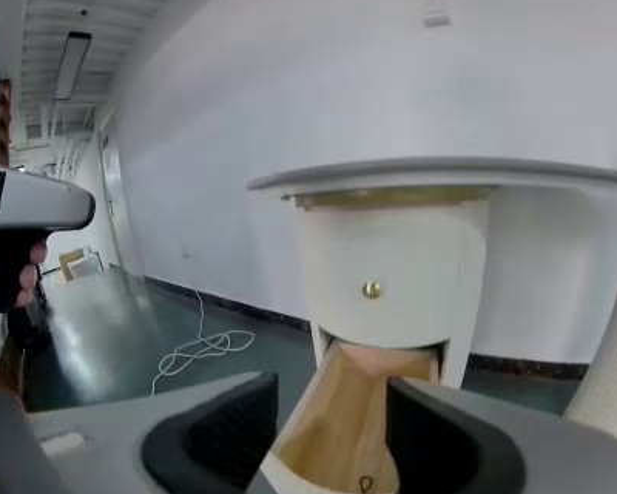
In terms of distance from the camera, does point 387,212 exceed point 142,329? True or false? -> false
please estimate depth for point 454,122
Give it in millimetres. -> 630
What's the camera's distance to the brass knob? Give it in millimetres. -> 317
